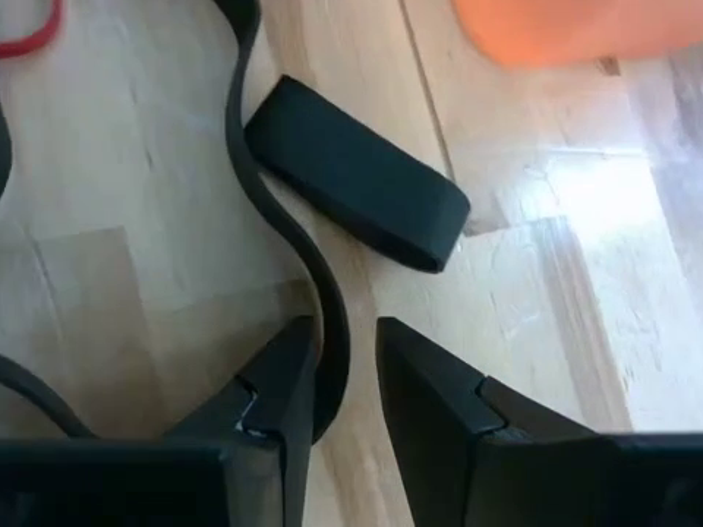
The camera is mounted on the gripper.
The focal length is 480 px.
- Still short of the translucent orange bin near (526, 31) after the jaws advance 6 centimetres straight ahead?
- No
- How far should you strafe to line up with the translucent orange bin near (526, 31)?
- Right by 1.9 inches
